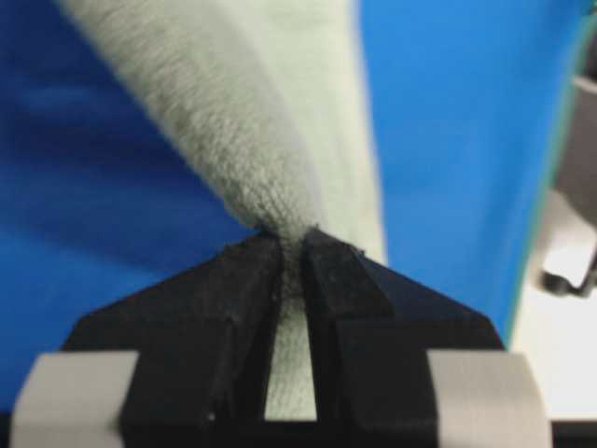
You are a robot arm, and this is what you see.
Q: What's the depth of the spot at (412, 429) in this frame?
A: 7.4 centimeters
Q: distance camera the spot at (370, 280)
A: 11.2 centimeters
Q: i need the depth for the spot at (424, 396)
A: 7.7 centimeters
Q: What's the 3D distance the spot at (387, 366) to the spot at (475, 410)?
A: 1.6 centimeters
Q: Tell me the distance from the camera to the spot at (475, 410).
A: 7.3 centimeters
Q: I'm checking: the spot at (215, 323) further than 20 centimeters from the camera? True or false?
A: false
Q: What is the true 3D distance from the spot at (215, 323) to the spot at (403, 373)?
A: 2.9 centimeters
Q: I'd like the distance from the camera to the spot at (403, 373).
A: 8.5 centimeters
